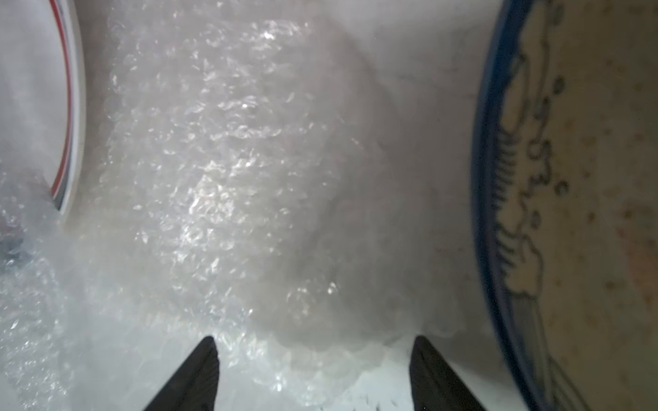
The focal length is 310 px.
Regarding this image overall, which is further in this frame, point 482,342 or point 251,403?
point 251,403

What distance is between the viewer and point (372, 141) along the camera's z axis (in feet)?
0.32

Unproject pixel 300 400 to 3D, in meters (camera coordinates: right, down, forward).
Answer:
(-0.012, 0.070, 0.130)

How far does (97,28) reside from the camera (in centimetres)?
11.6

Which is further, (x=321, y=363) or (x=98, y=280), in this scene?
(x=98, y=280)

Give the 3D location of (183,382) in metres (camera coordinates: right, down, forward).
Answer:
(-0.035, 0.039, 0.077)

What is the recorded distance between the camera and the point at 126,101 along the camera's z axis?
0.390 feet

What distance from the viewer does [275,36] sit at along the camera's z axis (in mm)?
96

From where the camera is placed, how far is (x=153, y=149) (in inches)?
4.72

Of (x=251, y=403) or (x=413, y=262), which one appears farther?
(x=251, y=403)

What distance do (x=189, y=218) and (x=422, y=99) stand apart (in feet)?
0.32

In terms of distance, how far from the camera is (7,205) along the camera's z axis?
14.9 cm

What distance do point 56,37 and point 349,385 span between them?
0.562ft

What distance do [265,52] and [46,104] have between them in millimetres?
106

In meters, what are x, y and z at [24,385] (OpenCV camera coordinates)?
(-0.187, 0.102, 0.193)

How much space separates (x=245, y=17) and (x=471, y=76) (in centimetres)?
7.2

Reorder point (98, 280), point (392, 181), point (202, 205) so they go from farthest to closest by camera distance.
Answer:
point (98, 280) → point (202, 205) → point (392, 181)

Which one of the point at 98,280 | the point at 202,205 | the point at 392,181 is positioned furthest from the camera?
the point at 98,280

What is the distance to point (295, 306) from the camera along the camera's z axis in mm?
120

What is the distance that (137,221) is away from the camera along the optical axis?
5.18 inches

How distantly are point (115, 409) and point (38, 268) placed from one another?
7.9 cm

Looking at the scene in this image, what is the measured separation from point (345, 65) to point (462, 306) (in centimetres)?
7.8

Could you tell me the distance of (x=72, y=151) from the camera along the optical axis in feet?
0.40
